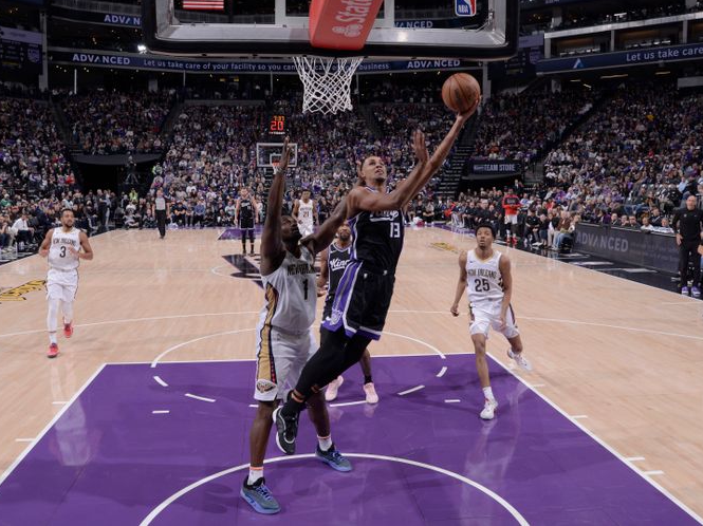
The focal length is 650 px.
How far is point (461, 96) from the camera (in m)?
4.27
